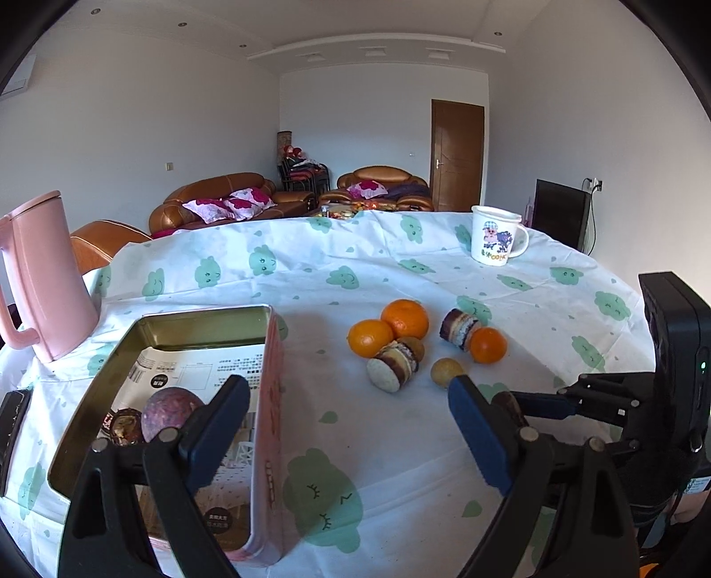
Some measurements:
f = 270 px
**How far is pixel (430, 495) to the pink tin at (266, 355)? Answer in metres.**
The pink tin at (266, 355) lies at a distance from pixel (430, 495) of about 0.139 m.

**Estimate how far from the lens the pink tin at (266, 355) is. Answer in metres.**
Along the camera's viewing axis, the pink tin at (266, 355) is 0.174 m out.

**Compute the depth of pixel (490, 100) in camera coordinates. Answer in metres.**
The depth of pixel (490, 100) is 2.927 m.

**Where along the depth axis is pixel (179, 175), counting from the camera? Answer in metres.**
The camera sees pixel (179, 175) at a depth of 2.304 m.

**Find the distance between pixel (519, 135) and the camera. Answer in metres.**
Measured from the camera, pixel (519, 135) is 2.313 m away.

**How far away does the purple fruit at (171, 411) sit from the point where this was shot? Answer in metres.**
In camera coordinates, the purple fruit at (171, 411) has a depth of 0.123 m.

